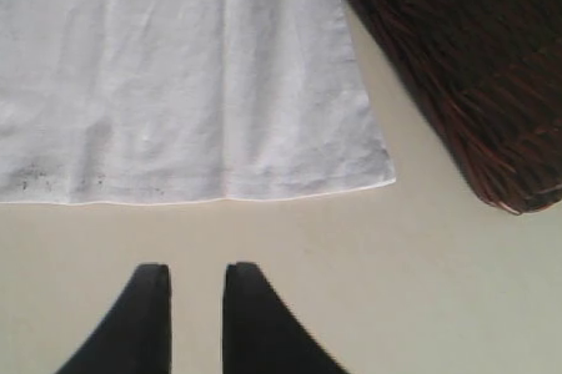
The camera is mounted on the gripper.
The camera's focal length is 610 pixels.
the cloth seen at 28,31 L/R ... left
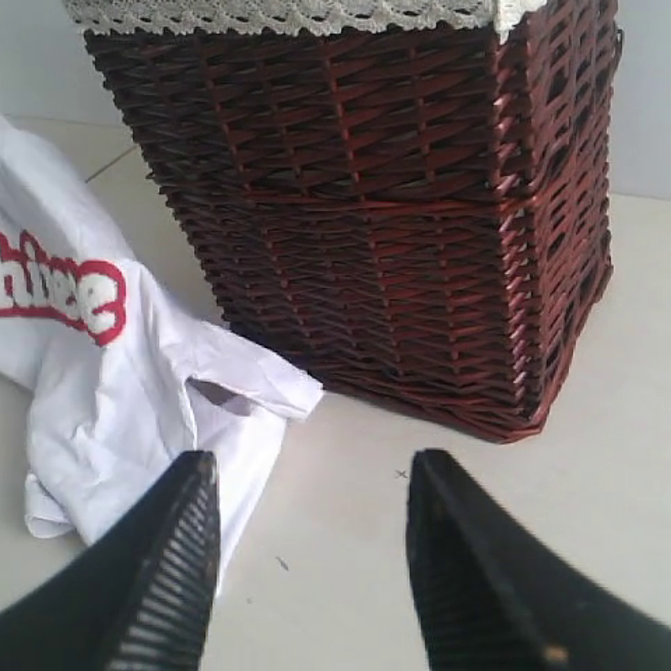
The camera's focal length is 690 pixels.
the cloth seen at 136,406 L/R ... left
